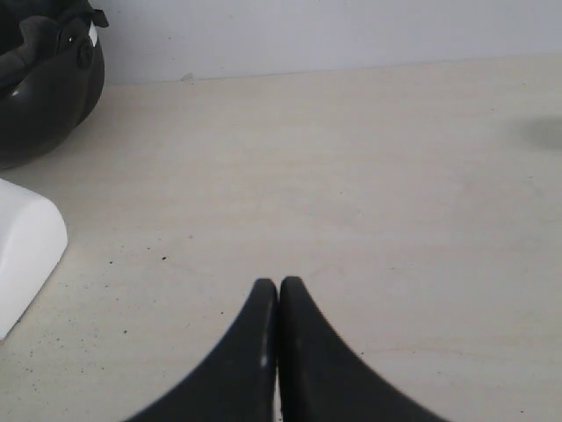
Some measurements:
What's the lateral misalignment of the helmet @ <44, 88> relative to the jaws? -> Left 9.0 inches.
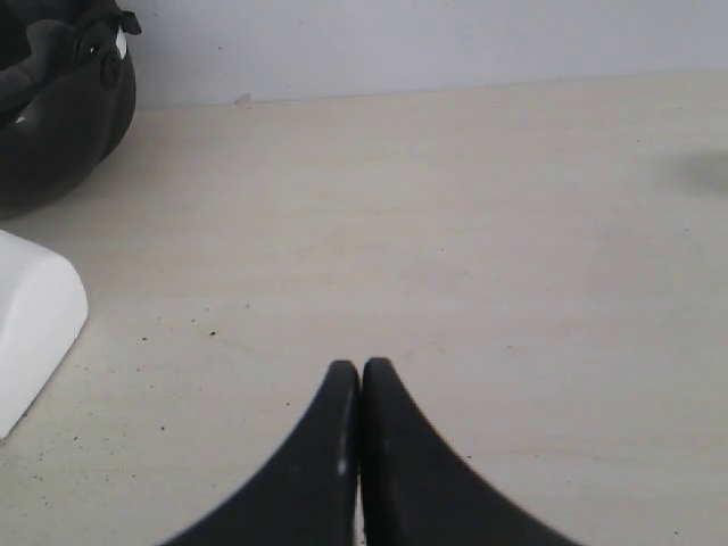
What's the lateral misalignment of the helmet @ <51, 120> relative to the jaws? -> Left 9.1 inches.
